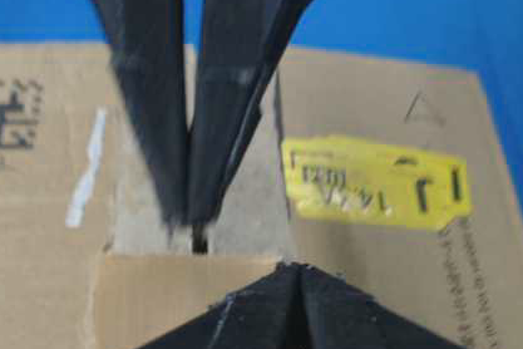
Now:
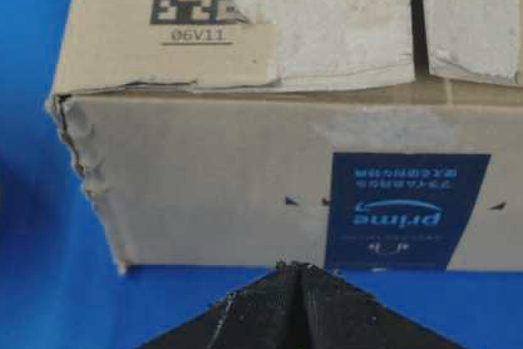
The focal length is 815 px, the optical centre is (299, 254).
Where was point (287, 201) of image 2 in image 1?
out of view
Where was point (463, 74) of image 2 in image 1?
out of view
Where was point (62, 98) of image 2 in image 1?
out of view
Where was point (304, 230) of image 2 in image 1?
out of view
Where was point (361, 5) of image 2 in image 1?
out of view
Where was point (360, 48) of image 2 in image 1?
out of view
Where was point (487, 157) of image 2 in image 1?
out of view
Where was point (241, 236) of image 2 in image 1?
out of view
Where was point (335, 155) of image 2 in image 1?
out of view
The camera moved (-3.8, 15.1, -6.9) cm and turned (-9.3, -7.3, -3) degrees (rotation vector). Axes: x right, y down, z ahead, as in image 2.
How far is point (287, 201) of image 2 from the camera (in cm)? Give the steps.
In image 1: out of view, so can't triangulate
Estimated depth ≈ 27.7 cm
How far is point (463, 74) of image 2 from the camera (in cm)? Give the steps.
In image 1: out of view, so can't triangulate
Estimated depth ≈ 22.9 cm
